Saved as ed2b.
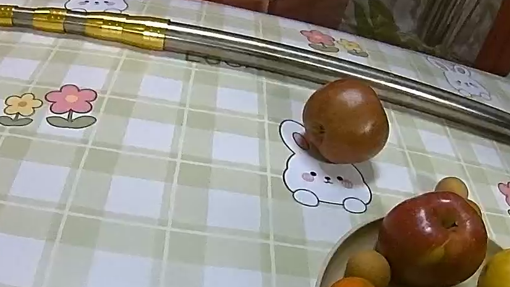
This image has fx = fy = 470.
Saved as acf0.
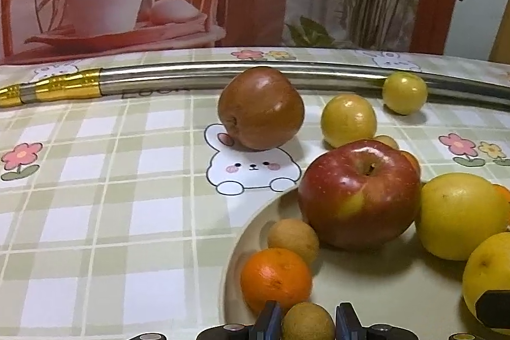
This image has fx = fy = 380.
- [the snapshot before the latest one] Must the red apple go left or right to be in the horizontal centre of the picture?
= left
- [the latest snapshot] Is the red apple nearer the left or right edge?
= right
